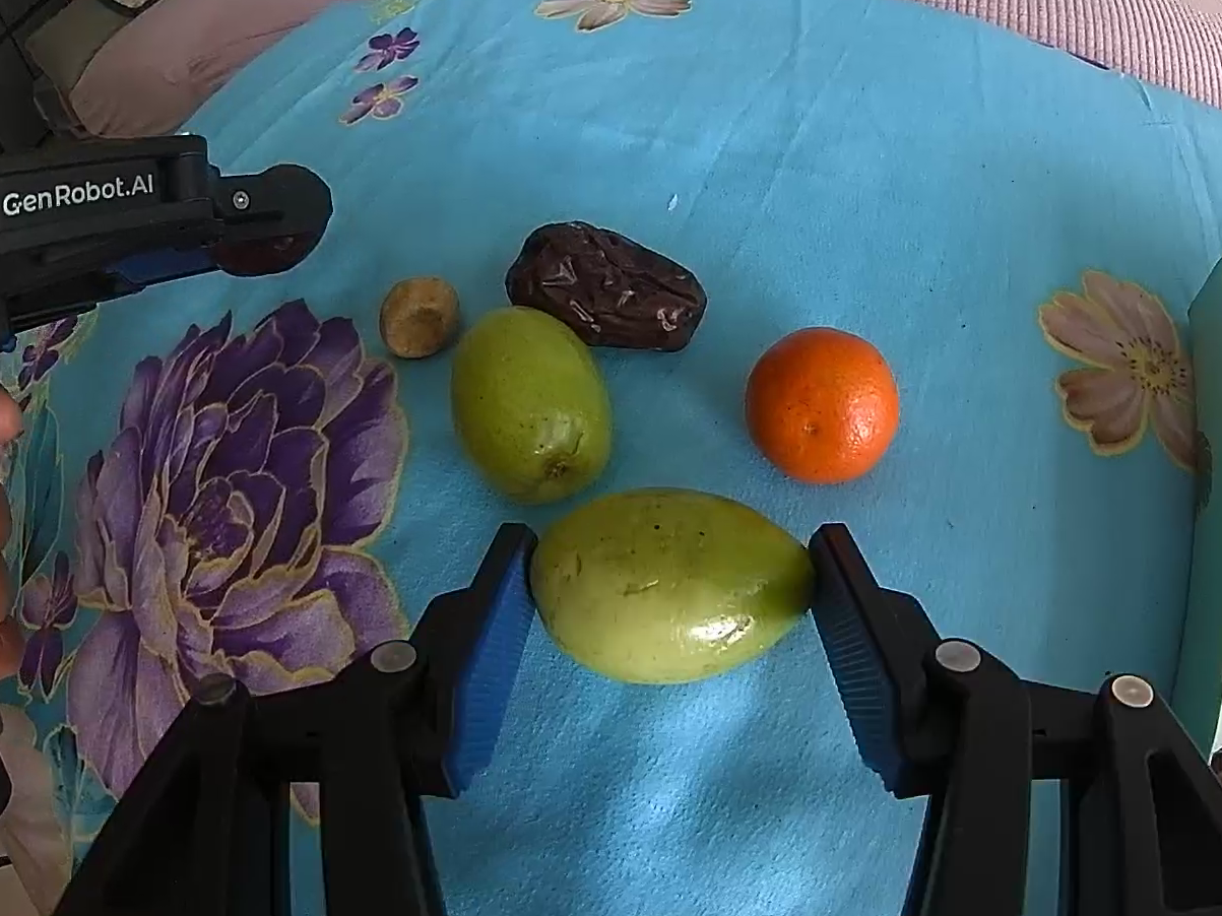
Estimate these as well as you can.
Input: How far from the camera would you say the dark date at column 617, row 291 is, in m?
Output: about 0.160 m
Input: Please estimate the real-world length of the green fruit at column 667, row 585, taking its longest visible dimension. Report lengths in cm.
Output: about 5.1 cm
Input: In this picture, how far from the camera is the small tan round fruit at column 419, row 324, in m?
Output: about 0.174 m
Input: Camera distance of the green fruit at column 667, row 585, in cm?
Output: about 9.9 cm
